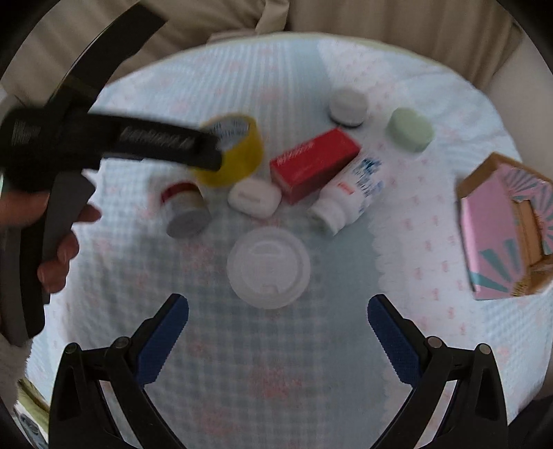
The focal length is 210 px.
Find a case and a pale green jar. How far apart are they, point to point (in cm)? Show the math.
Case: at (254, 199), depth ~ 22.2 cm
Pale green jar: at (410, 130), depth ~ 21.5 cm
Gap across the image ~ 22.8 cm
Depth gap = 22.2 - 21.5 = 0.7 cm
Total distance = sqrt(gap across the image**2 + depth gap**2) = sqrt(22.8**2 + 0.7**2) = 22.8 cm
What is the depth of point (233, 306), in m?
0.202
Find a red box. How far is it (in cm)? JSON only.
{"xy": [313, 164], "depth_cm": 20.6}
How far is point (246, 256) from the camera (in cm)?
17.2
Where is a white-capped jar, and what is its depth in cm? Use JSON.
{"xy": [347, 105], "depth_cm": 23.1}
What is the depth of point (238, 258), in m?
0.171
